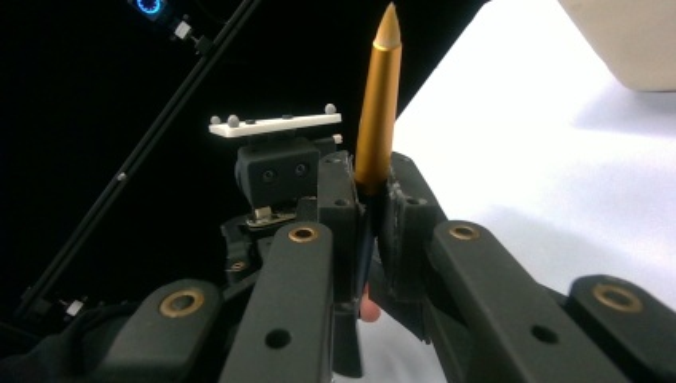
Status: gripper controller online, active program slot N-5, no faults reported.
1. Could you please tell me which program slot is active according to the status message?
The active program slot is N-5.
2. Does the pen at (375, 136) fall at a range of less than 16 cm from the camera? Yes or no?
Yes
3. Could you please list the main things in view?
Black gripper, gold-tipped pen-like object, white bar with grey balls, white surface, beige object, fingertip, blue ring light
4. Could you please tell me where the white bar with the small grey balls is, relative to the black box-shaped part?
Above the black box-shaped part
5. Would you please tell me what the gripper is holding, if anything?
A gold and dark pen-like object
